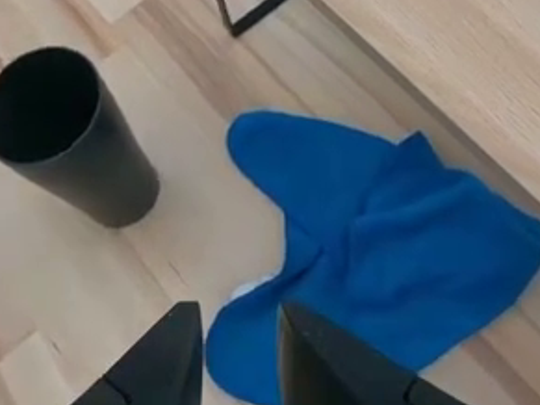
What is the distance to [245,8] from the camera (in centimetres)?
49.1

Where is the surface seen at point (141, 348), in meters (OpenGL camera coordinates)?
(-0.018, -0.021, -0.083)

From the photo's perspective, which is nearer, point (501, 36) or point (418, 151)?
point (501, 36)

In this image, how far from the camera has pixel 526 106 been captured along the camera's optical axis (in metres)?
0.268

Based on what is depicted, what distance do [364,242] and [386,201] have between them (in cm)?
3.2

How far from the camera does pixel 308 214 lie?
1.340 ft

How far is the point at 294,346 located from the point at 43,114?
310mm

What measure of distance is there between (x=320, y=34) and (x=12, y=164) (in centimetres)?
25.8

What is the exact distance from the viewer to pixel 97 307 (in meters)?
0.413

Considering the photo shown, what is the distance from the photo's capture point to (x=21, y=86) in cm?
34.1

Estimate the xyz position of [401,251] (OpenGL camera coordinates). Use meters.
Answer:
(0.079, -0.030, -0.380)

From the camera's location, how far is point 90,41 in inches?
19.73

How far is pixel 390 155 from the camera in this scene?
41.5 cm

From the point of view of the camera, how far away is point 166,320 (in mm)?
96

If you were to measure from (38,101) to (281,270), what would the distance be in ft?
0.608

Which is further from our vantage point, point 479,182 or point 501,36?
point 479,182

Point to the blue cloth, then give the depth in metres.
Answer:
[390, 262], 0.381 metres

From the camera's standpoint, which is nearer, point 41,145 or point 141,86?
point 41,145
